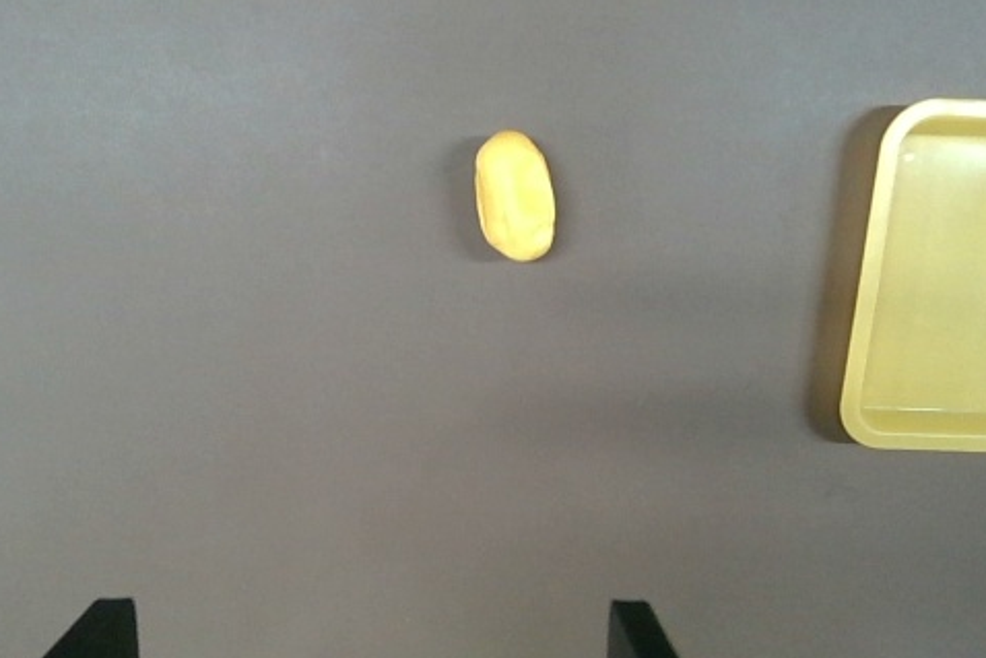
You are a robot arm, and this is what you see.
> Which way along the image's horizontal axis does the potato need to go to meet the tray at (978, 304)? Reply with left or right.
Right
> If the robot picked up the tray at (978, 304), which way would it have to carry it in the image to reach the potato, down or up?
Up
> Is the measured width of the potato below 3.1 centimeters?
No
